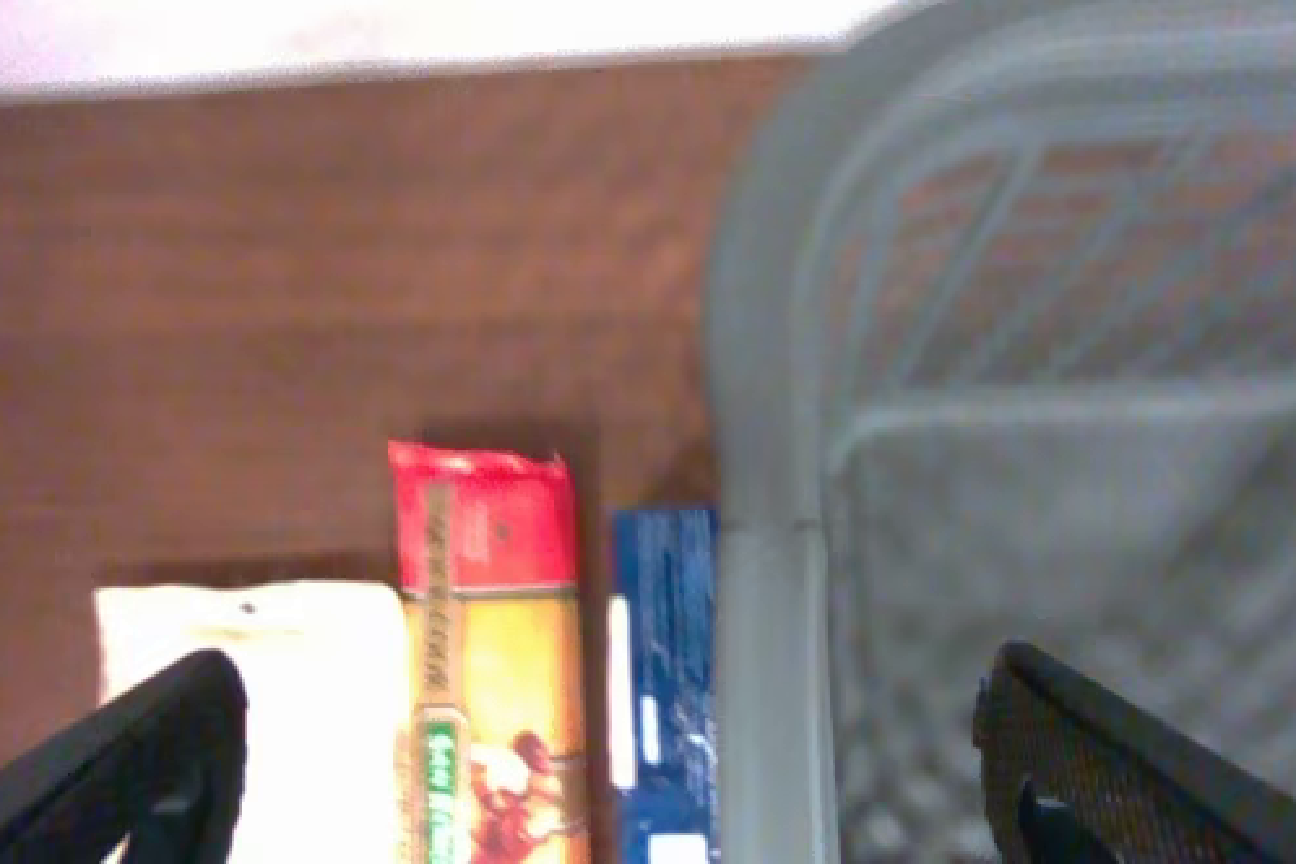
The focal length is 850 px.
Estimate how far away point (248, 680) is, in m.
0.42
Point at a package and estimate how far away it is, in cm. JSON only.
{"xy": [490, 763], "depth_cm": 38.2}
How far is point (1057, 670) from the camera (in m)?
0.09
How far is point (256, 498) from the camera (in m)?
0.45
